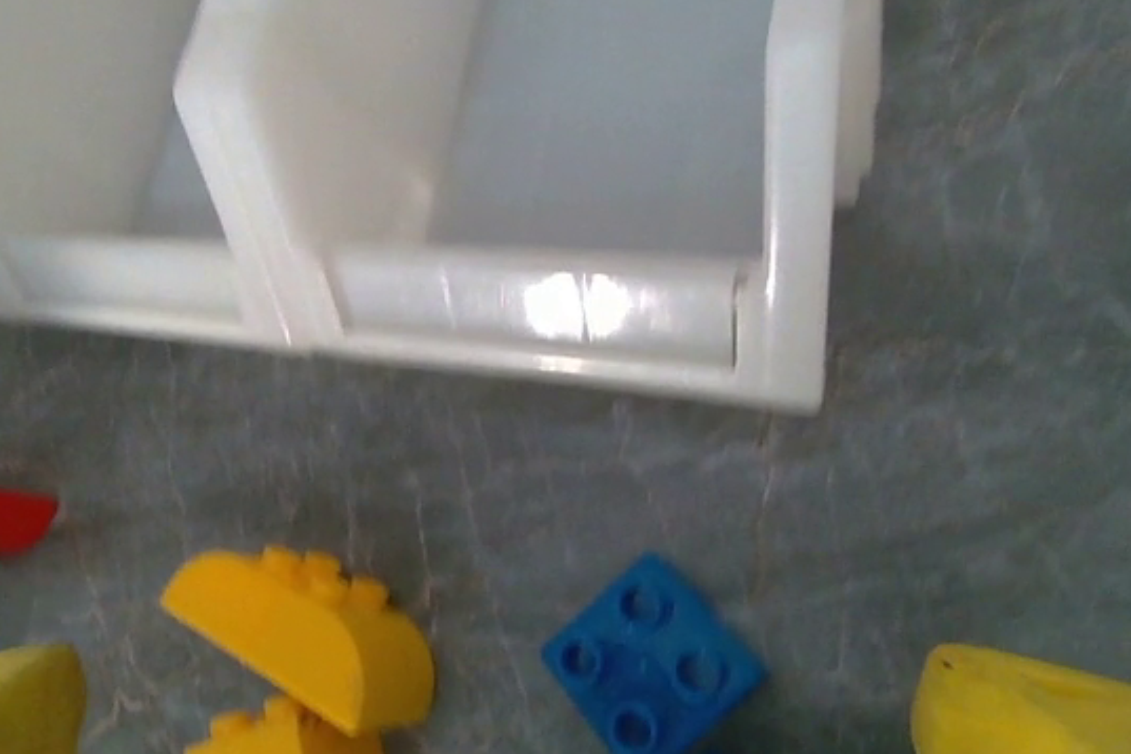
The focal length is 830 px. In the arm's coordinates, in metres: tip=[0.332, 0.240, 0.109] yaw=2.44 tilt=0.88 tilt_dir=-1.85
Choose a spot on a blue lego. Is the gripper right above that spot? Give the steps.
Blue lego: pixel (647, 662)
Spot straight below the gripper: (673, 672)
Gap right in the picture ~ -0.006 m
Gap up in the picture ~ 0.002 m
Picture right, in the arm's axes = (cos(yaw), sin(yaw)) = (cos(2.44), sin(2.44)) = (-0.764, 0.645)
Picture up, in the arm's axes = (-sin(yaw), cos(yaw)) = (-0.645, -0.764)
Move = gap right * picture right + gap up * picture up = -0.006 * (-0.764, 0.645) + 0.002 * (-0.645, -0.764) = (0.003, -0.005) m
Goal = tip + move = (0.332, 0.240) + (0.003, -0.005) = (0.335, 0.235) m
Length of the move = sqrt(0.003**2 + (-0.005)**2) = 0.006 m
Lined up (within 0.02 m)? 0.006 < 0.02, so yes
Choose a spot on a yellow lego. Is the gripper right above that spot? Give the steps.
Yellow lego: pixel (314, 630)
Spot straight below the gripper: (673, 672)
Gap right in the picture ~ -0.075 m
Gap up in the picture ~ 0.008 m
Picture right, in the arm's axes = (cos(yaw), sin(yaw)) = (cos(2.44), sin(2.44)) = (-0.764, 0.645)
Picture up, in the arm's axes = (-sin(yaw), cos(yaw)) = (-0.645, -0.764)
Move = gap right * picture right + gap up * picture up = -0.075 * (-0.764, 0.645) + 0.008 * (-0.645, -0.764) = (0.052, -0.054) m
Goal = tip + move = (0.332, 0.240) + (0.052, -0.054) = (0.384, 0.186) m
Length of the move = sqrt(0.052**2 + (-0.054)**2) = 0.075 m
Lined up (within 0.02 m)? 0.075 >= 0.02, so no
